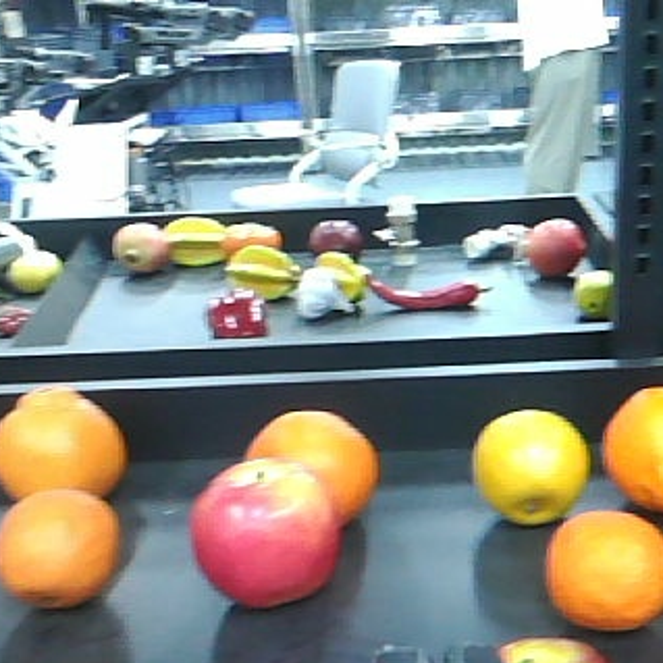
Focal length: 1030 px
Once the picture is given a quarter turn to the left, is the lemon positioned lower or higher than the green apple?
higher

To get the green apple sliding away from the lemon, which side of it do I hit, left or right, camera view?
right

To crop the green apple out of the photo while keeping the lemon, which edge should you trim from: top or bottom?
top

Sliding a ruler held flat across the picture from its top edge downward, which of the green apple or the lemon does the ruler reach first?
the green apple

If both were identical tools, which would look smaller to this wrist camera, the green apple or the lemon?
the green apple

